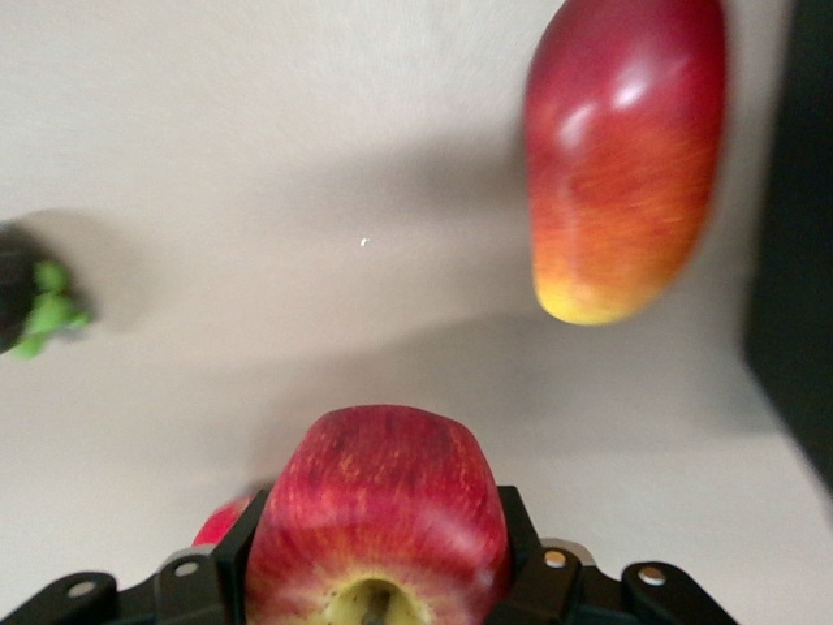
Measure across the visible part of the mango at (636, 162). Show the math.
Actual span ≈ 5.8 cm
Endpoints: (526, 162), (719, 162)
Span in pixels = 719 − 526 = 193 px
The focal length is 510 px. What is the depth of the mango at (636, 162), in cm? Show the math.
Depth = focal length × actual span / span in pixels = 510 × 5.8 / 193 = 15.3 cm
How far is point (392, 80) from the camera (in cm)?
19.7
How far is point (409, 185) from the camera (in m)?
0.214
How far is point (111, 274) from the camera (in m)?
0.252
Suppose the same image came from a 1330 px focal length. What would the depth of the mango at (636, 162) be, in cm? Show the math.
Depth = focal length × actual span / span in pixels = 1330 × 5.8 / 193 = 40.0 cm
